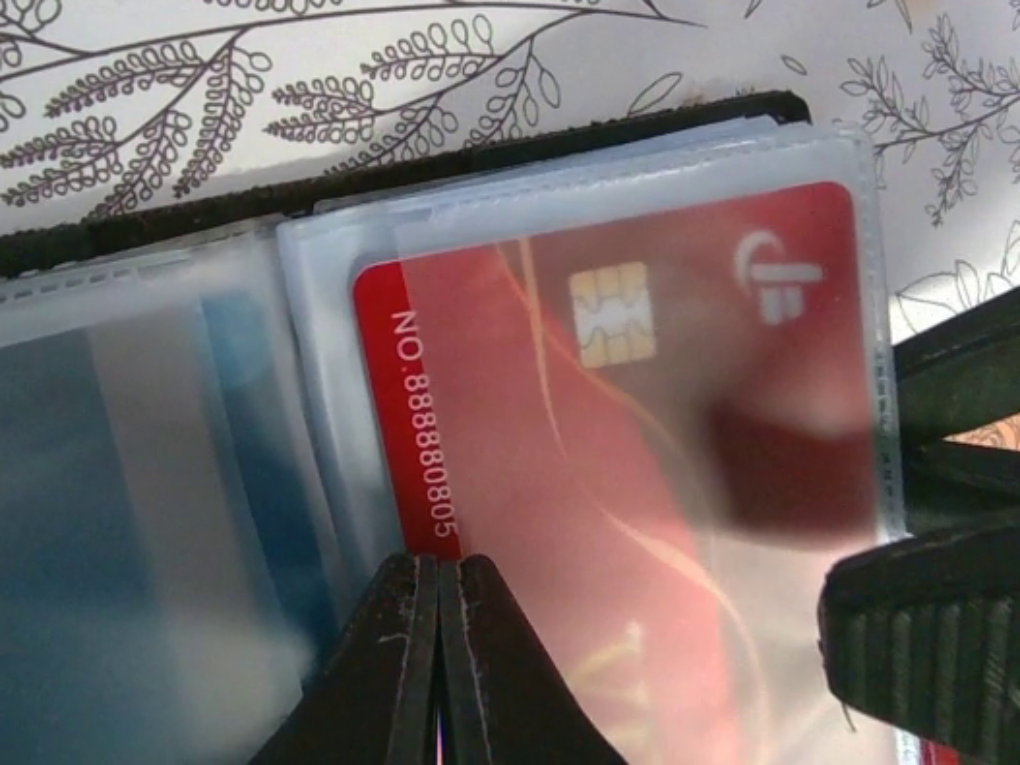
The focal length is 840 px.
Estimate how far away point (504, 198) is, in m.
0.09
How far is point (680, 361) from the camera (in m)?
0.10
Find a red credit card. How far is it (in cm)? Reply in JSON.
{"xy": [618, 363], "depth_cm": 9.5}
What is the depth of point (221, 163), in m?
0.09
